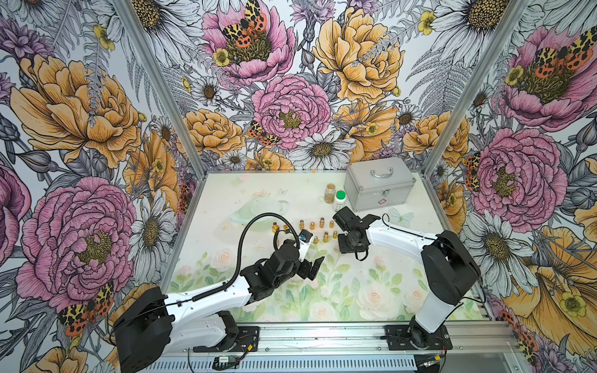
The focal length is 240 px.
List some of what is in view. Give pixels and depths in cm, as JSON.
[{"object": "aluminium base rail", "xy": [290, 349], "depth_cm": 73.9}]
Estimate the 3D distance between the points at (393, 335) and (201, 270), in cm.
71.4
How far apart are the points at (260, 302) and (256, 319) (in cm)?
5.6
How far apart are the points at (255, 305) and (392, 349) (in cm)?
46.4
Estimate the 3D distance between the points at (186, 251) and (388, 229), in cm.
78.9
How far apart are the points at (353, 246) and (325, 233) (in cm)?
17.9
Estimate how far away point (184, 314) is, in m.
0.450
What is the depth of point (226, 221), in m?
1.051
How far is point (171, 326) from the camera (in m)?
0.419
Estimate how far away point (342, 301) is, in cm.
83.8
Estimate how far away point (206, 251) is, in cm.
95.0
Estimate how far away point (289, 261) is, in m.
0.598
